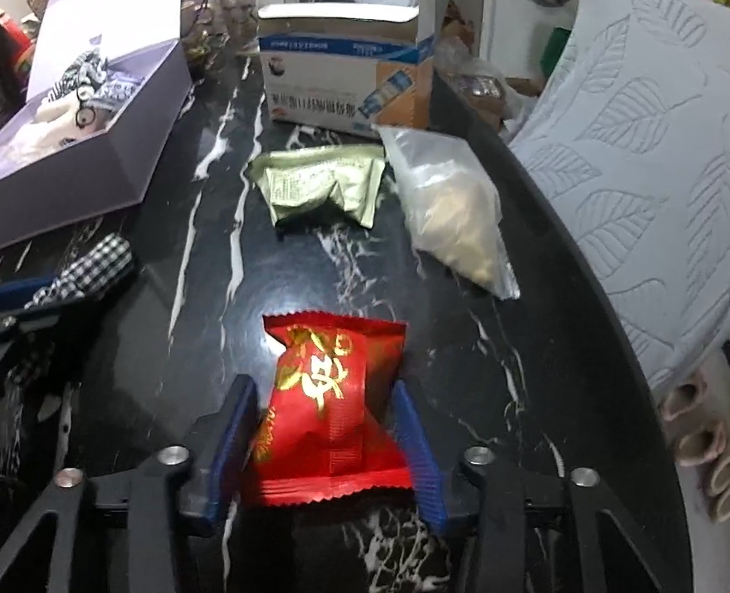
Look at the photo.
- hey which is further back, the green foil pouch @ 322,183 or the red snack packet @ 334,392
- The green foil pouch
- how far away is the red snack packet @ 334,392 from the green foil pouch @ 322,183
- Approximately 4.5 inches
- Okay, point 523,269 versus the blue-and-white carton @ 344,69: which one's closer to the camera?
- Point 523,269
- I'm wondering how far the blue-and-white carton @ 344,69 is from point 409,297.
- Approximately 5.9 inches
